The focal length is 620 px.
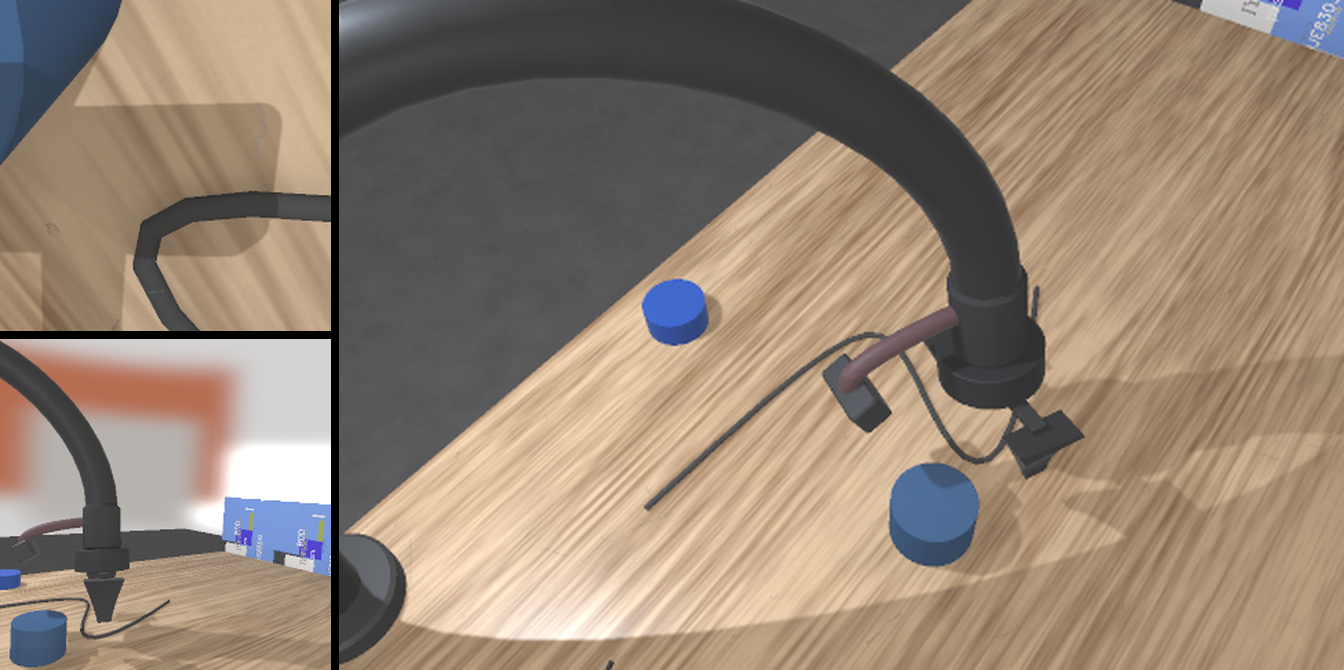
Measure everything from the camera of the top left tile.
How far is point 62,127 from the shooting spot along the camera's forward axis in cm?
11.9

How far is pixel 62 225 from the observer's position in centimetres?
13.3

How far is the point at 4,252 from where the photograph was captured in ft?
0.462

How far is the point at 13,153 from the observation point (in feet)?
0.411

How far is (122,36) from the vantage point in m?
0.106

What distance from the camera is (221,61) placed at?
0.341 ft

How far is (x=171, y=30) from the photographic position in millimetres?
103
